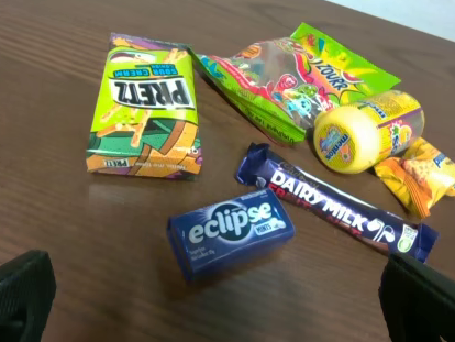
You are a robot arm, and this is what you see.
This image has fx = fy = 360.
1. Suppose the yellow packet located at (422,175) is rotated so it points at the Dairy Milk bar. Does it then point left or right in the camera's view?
Left
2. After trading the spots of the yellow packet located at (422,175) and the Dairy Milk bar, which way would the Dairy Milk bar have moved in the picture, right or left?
Right
